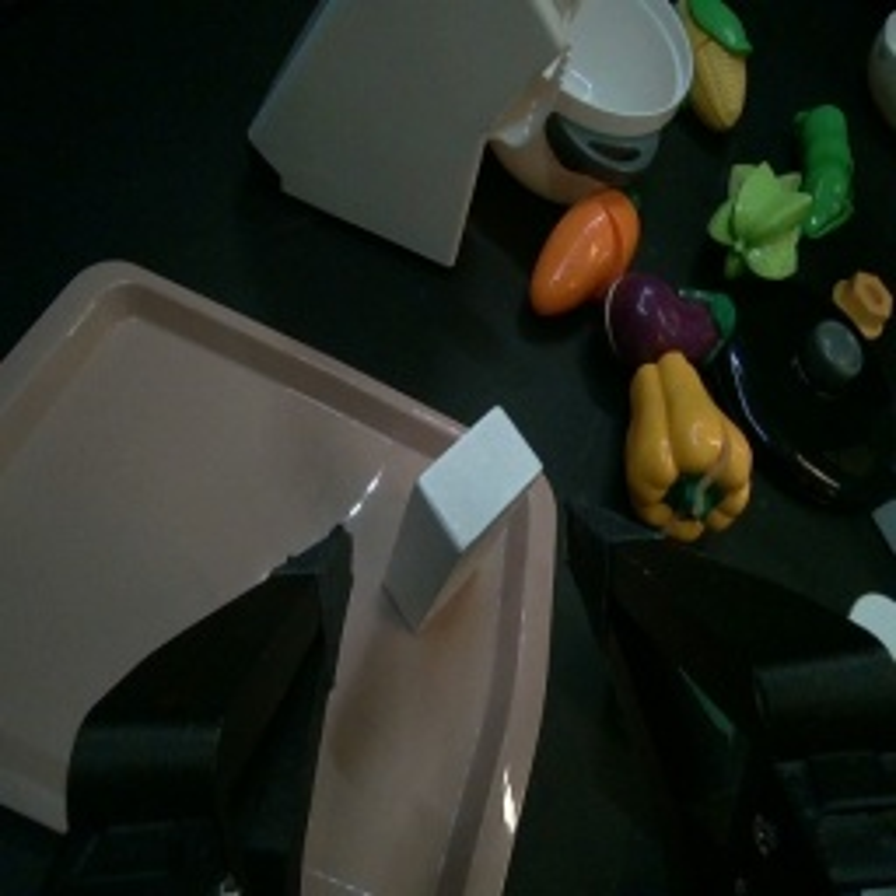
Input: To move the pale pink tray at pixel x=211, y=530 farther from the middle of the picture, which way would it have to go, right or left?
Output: Left.
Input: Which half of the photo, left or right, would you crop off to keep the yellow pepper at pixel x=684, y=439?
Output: Left.
